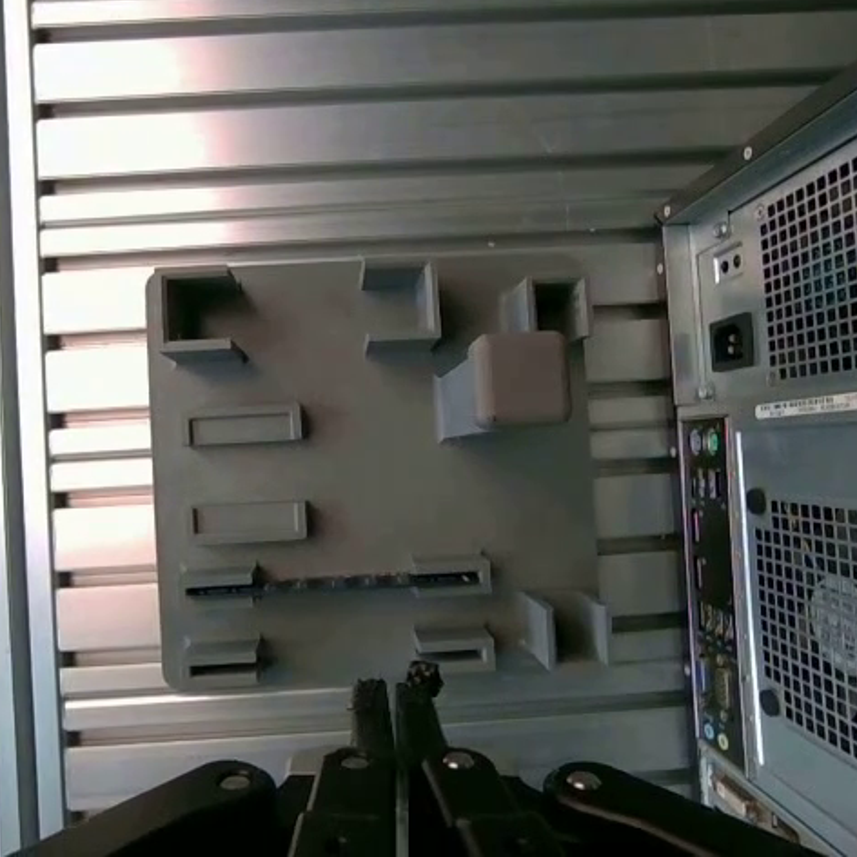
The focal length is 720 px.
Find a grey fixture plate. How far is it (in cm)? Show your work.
Pixel: (353, 485)
Edges: (154, 482), (591, 458)
Size in the image = √((591 − 154)² + (482 − 458)²) = 438 px
True size ≈ 21.7 cm
Depth = focal length × true size / size in the image = 720 × 21.7 / 438 = 35.7 cm
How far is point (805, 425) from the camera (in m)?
0.259
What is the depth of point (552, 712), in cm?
35.9
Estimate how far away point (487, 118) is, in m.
0.370
